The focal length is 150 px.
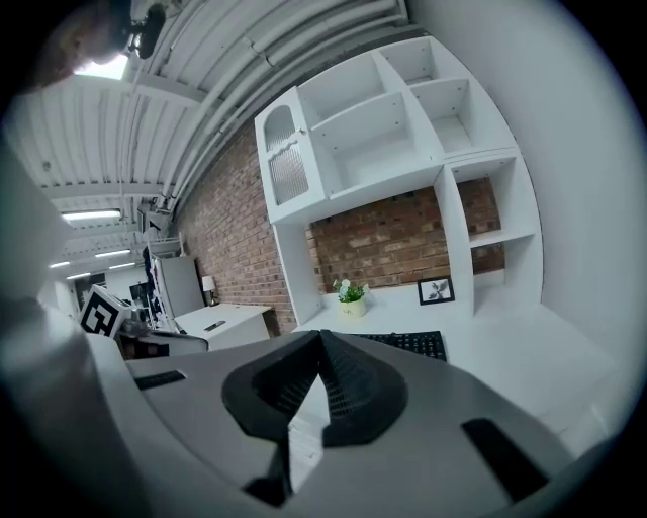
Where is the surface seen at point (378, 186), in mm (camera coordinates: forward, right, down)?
(483, 184, -245)

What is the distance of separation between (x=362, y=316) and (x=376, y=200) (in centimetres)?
53.8

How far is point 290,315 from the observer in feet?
3.70

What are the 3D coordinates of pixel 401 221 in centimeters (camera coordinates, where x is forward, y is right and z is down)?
(69.3, 37.6, -18.0)

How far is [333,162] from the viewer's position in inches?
26.22

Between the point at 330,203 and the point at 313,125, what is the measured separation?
0.38 meters

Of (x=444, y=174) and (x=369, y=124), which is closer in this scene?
(x=444, y=174)

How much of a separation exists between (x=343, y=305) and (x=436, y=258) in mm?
501

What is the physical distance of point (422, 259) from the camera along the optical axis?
26.53 inches

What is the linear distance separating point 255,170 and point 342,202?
96.1 cm

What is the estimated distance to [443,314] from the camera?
47.3 centimetres

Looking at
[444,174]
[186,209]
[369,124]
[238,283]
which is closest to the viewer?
[444,174]

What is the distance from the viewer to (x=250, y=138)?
1.10m

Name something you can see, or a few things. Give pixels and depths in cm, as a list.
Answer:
- keyboard (409,345): 34.1 cm
- plant (351,296): 66.0 cm

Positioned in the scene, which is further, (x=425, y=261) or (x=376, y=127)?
(x=425, y=261)

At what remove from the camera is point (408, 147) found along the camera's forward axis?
54.9 centimetres

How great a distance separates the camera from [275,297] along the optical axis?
3.868 ft

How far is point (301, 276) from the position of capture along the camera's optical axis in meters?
0.78
